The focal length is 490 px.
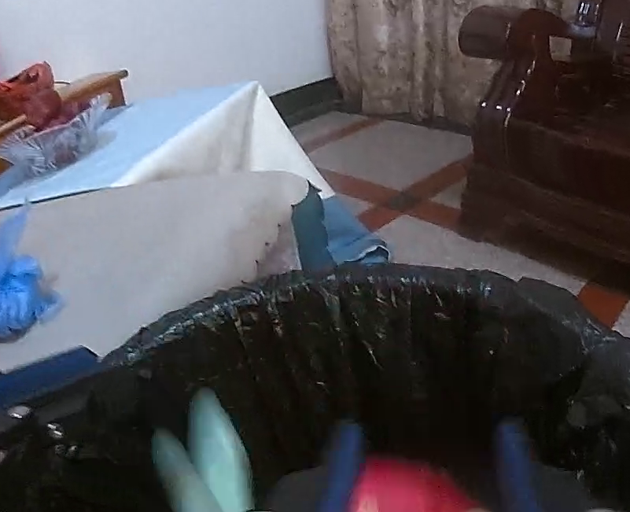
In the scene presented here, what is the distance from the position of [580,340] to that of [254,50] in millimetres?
2401

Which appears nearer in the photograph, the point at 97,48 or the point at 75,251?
the point at 75,251

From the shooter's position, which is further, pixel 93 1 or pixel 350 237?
pixel 93 1

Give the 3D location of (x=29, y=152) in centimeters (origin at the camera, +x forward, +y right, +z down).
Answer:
(76.0, -53.2, -19.7)

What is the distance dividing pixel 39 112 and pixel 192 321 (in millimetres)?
752

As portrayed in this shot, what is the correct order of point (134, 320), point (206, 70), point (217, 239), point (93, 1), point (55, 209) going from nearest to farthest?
point (134, 320), point (217, 239), point (55, 209), point (93, 1), point (206, 70)

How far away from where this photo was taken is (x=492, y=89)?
1102mm

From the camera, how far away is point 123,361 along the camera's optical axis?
10.15 inches

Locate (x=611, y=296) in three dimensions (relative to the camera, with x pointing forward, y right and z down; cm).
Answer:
(96.0, 67.7, 8.3)

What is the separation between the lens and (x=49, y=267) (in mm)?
466

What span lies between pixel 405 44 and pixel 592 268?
1.501m

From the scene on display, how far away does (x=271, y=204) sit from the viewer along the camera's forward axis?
51.6 cm

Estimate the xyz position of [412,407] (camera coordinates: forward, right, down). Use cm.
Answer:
(28.8, 5.9, 9.5)

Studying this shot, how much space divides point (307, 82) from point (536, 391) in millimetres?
2604

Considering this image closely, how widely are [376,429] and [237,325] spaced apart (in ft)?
0.377

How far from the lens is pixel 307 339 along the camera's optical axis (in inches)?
11.53

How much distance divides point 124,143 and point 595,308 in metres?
1.030

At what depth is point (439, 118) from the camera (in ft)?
7.098

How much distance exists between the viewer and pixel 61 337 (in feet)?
1.157

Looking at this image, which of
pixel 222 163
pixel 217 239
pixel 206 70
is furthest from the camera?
pixel 206 70

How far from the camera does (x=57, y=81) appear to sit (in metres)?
1.685

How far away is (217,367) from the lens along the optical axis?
0.947 feet

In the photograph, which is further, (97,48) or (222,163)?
(97,48)
